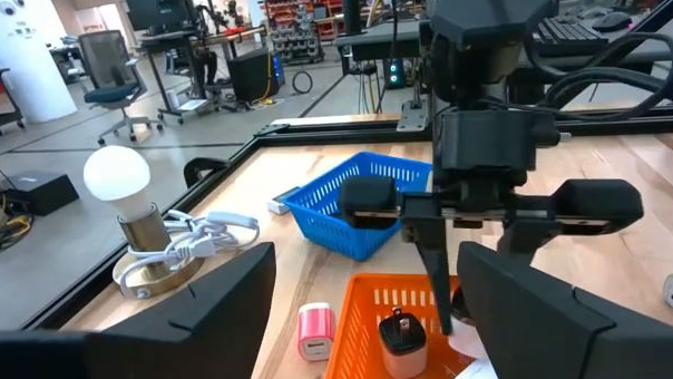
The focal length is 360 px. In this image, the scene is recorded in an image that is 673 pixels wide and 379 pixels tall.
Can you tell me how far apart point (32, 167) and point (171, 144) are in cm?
131.5

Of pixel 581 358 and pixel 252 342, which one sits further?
pixel 252 342

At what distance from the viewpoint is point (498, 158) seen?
7.58 inches

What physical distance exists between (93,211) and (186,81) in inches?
105.43

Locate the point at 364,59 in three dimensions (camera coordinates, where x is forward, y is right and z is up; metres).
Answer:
(1.041, 0.081, 0.374)

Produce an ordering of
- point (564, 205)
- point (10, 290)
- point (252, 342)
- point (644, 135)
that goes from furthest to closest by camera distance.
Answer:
point (10, 290)
point (644, 135)
point (564, 205)
point (252, 342)

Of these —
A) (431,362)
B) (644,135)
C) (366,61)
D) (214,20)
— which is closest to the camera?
(431,362)

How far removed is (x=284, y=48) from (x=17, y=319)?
4.293 m

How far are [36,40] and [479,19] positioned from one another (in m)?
6.205

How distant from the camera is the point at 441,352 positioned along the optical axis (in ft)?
0.881

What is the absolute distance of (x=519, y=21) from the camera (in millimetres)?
194

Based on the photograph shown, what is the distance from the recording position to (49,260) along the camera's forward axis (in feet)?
7.126

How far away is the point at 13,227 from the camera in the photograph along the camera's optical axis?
102.07 inches

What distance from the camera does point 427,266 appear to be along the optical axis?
234mm

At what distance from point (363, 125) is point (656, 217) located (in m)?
0.478

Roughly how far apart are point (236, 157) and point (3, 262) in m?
2.524

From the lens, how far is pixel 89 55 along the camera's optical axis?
3.713m

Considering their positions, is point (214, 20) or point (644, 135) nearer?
point (644, 135)

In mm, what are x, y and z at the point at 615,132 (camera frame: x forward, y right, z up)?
(564, 440, 90)

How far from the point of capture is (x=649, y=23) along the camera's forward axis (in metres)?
0.497

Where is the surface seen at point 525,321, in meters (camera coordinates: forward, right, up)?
(0.074, 0.039, -0.027)

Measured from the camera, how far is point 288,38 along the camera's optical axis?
16.241 ft

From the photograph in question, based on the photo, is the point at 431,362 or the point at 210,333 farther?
the point at 431,362
